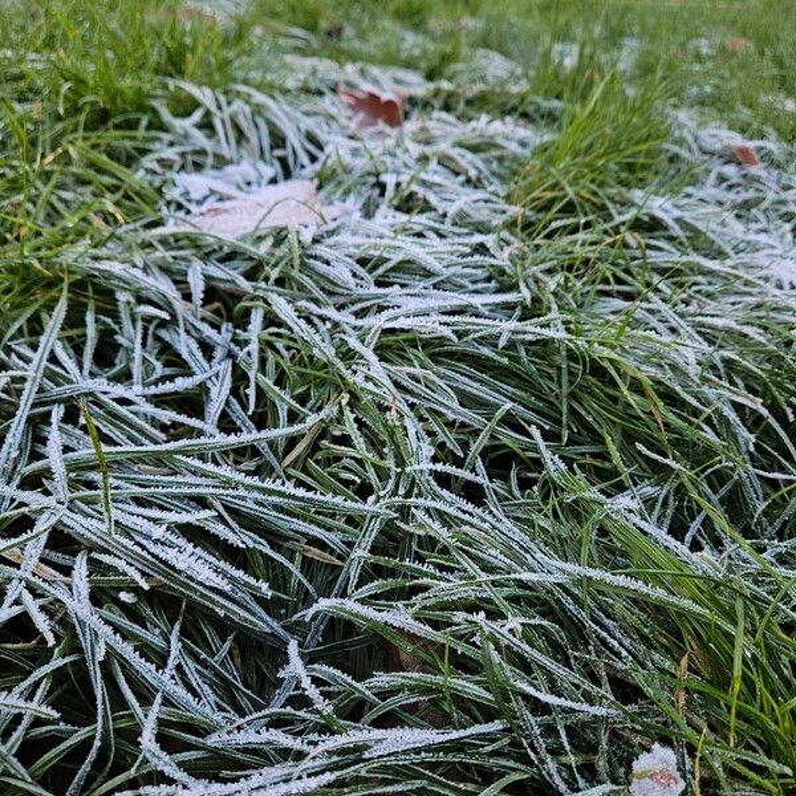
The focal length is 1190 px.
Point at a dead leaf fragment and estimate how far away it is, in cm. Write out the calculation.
Location: (259, 211)
Edges: (155, 230), (340, 206)
Apparent span = √((340 − 155)² + (230 − 206)²) = 187 px
Real span ≈ 10.0 cm
Distance from the camera = focal length × real span ÷ apparent span = 1190 × 10.0 ÷ 187 = 63.6 cm
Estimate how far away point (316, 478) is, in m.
0.526
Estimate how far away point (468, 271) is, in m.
0.606
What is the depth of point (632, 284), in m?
0.618
